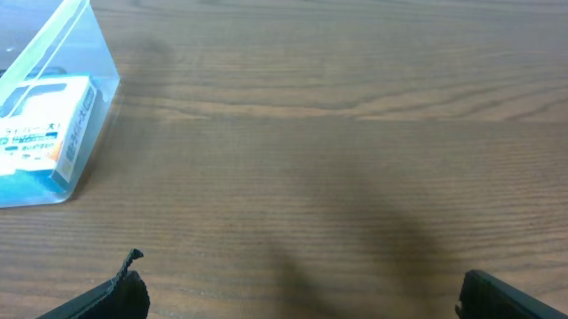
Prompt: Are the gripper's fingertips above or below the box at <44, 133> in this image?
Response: below

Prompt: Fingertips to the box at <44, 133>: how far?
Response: roughly 10.6 inches

